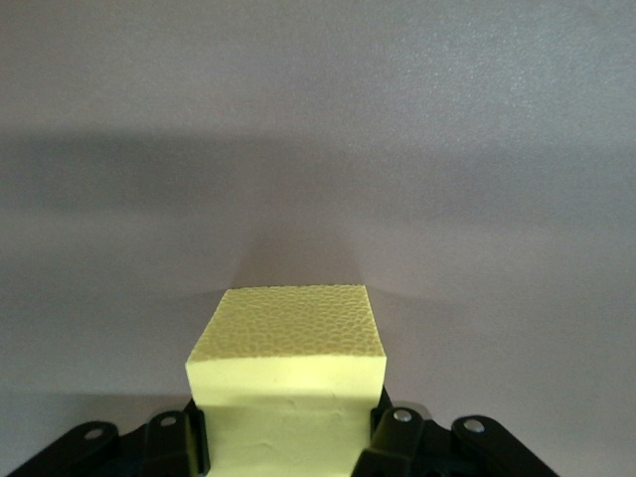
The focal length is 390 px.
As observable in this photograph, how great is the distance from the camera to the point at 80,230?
0.162 metres

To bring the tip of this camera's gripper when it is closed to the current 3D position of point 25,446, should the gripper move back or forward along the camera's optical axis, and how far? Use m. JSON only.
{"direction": "forward", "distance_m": 0.032}

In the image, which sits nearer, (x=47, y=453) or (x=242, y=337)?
(x=47, y=453)

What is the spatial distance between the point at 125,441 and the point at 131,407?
90 mm

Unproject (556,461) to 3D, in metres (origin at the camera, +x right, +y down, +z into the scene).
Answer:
(0.122, 0.114, 0.196)

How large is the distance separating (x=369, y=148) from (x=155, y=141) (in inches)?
3.31

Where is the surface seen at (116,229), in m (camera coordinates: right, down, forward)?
(-0.086, -0.005, 0.161)

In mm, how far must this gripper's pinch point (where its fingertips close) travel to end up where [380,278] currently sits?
57

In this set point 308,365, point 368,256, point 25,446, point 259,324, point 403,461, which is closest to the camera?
point 403,461

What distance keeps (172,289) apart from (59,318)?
0.056m

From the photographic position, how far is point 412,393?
18.5 centimetres

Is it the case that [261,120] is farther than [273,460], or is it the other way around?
[261,120]

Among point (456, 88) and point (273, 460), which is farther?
point (456, 88)

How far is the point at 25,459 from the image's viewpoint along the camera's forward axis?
7.83 inches

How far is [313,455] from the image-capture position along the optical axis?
122 millimetres

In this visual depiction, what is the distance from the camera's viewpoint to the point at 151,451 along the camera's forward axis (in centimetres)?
9.4

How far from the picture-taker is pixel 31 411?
0.189m

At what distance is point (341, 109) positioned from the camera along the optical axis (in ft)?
0.478

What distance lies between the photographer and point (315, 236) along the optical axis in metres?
0.161

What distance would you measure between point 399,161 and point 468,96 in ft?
0.114

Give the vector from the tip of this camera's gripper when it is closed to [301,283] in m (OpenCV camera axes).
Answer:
(0.003, -0.041, 0.003)

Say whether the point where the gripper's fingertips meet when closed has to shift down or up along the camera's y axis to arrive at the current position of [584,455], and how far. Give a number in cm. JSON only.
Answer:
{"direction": "down", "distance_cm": 5.0}

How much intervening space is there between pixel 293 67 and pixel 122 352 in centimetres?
14.8

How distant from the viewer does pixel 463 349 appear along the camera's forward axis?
0.178 meters

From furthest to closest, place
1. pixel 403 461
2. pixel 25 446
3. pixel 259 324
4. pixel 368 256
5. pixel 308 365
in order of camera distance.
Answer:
pixel 25 446, pixel 368 256, pixel 259 324, pixel 308 365, pixel 403 461

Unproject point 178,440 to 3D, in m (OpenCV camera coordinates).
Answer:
(-0.037, 0.053, 0.100)

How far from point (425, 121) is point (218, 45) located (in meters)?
0.083
